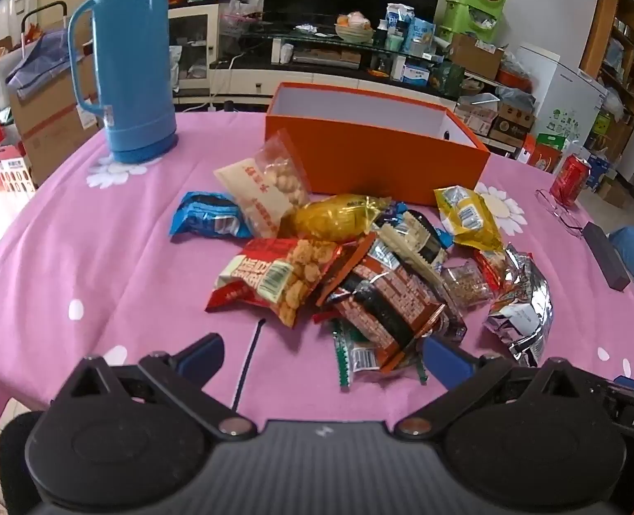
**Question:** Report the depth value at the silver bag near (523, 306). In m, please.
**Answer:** I'd say 0.223 metres.

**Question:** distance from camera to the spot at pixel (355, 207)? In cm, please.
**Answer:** It's about 25.2 centimetres away.

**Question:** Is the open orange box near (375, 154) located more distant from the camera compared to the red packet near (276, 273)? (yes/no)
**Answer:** Yes

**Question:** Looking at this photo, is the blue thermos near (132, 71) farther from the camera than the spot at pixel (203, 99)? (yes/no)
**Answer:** No

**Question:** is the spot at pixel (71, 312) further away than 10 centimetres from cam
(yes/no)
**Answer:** Yes

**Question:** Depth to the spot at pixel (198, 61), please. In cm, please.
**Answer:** Close to 143.1 centimetres.

